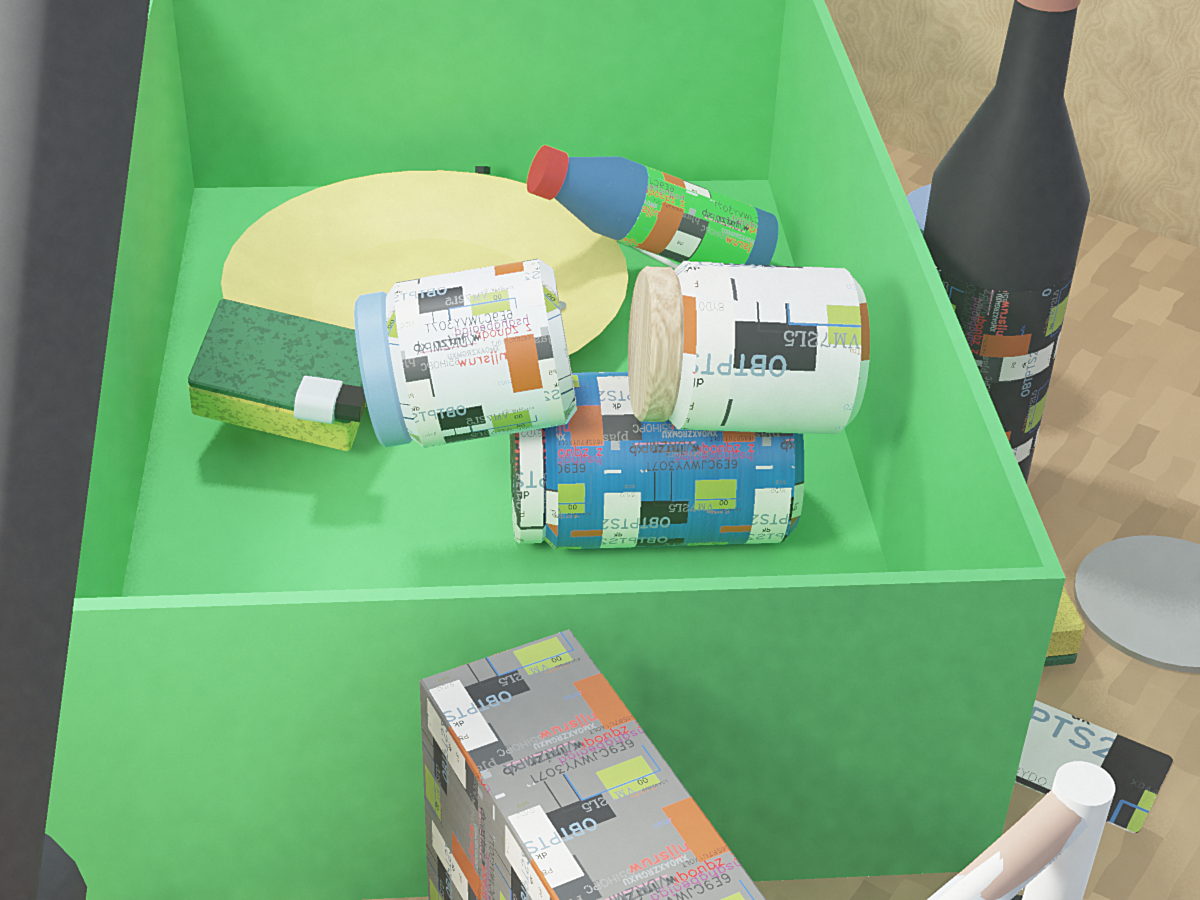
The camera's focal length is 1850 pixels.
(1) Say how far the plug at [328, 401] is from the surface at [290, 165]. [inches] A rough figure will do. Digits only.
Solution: 13
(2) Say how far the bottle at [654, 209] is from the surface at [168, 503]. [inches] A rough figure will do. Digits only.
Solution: 13
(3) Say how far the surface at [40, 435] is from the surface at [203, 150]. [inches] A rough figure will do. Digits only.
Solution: 32
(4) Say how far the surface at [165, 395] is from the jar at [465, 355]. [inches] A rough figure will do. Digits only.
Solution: 11
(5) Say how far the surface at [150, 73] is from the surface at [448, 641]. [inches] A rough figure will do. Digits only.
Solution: 20
